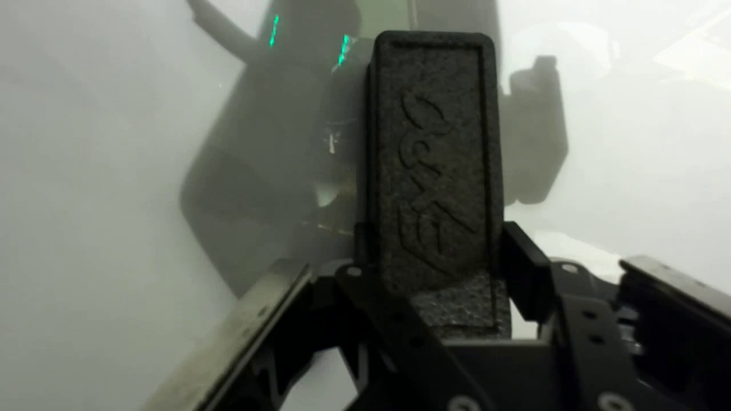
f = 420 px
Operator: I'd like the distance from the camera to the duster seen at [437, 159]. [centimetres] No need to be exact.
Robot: The duster seen at [437, 159] lies at roughly 16 centimetres from the camera.
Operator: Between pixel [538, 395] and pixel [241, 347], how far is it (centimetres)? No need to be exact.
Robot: The distance of pixel [241, 347] from pixel [538, 395] is about 6 centimetres.
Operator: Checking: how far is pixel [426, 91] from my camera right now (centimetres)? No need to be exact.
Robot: The depth at pixel [426, 91] is 16 centimetres.
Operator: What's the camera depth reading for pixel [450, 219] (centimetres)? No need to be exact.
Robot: From the look of it, pixel [450, 219] is 15 centimetres from the camera.
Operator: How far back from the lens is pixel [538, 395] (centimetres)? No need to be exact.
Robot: Pixel [538, 395] is at a depth of 8 centimetres.
